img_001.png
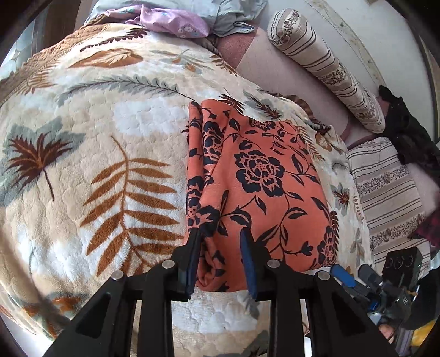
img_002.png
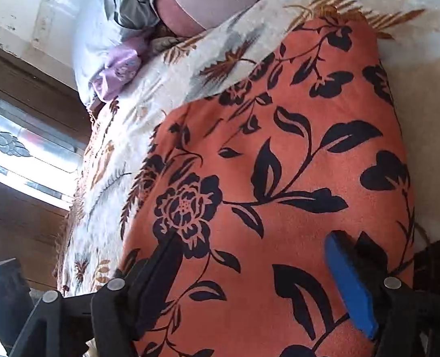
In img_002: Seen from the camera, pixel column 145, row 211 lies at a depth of 22.5 centimeters.
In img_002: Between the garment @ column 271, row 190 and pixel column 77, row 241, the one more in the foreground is the garment @ column 271, row 190.
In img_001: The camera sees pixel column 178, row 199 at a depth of 17.9 centimeters.
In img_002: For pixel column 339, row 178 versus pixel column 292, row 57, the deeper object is pixel column 292, row 57.
